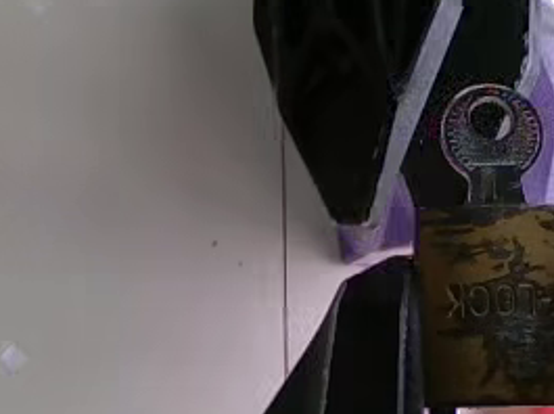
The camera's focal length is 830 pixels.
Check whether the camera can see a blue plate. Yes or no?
no

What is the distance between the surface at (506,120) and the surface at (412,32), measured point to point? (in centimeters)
Close to 1.6 cm.

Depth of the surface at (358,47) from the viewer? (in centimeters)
Depth: 9.8 cm.

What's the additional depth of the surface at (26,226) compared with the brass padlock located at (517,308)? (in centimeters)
The gap is 12.3 cm.

